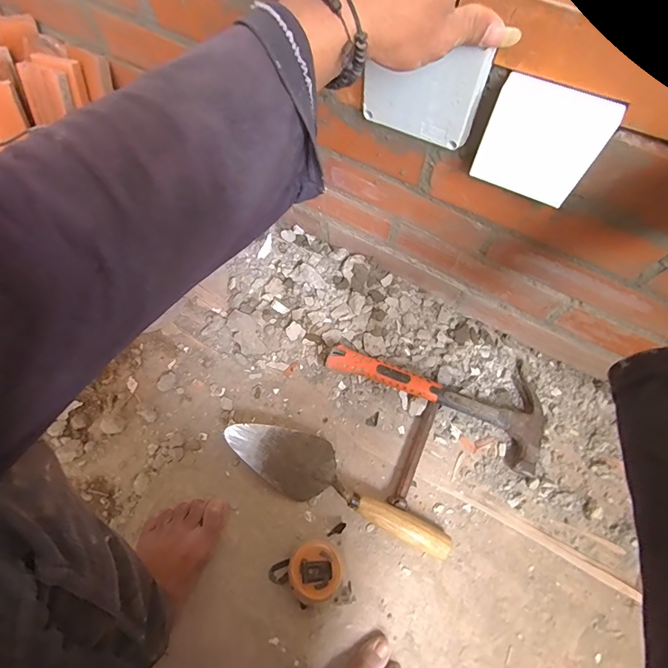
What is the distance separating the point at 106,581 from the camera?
248 millimetres

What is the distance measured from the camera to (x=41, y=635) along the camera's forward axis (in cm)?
20.2

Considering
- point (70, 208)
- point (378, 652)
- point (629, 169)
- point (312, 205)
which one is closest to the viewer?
point (70, 208)

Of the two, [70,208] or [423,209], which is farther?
[423,209]

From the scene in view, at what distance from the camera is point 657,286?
15.19 inches

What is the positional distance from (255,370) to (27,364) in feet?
1.389

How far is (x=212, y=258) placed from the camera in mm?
228

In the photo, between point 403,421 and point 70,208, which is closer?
point 70,208

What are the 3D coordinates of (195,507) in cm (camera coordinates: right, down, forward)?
(-18.3, 23.0, 50.7)

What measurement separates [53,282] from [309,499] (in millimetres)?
437

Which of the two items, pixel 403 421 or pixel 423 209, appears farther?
pixel 403 421

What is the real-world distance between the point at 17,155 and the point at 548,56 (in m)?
0.335

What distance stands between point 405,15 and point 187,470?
0.548 m

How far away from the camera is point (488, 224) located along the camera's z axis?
1.429ft

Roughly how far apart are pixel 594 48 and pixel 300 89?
0.684 feet

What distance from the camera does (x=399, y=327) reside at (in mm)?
599

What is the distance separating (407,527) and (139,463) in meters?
0.374

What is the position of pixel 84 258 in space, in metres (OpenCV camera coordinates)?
(-0.121, -0.037, 0.185)

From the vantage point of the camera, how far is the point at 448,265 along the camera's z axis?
54.3 cm

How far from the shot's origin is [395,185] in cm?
46.3

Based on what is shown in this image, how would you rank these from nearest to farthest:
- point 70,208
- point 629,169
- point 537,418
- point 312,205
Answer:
1. point 70,208
2. point 629,169
3. point 537,418
4. point 312,205

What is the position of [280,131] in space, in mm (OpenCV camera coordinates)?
(-31, -118, 223)

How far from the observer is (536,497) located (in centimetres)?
51.3
